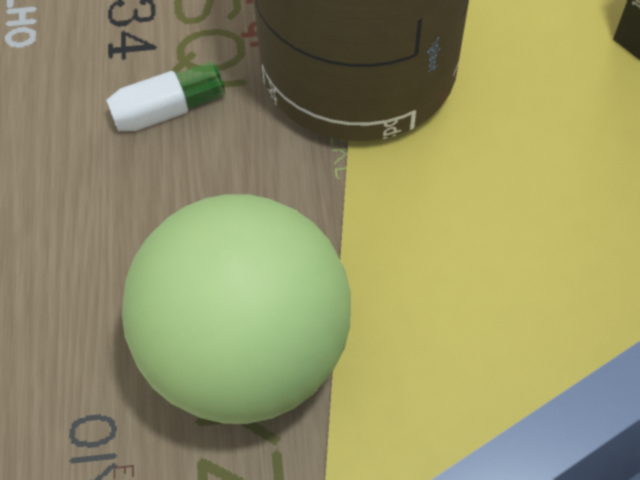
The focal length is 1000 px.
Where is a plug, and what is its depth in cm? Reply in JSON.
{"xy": [164, 96], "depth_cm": 35.5}
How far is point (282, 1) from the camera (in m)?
0.303
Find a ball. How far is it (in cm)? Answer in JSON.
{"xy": [236, 308], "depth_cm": 26.0}
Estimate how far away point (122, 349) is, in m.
0.324
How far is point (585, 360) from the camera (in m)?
0.318
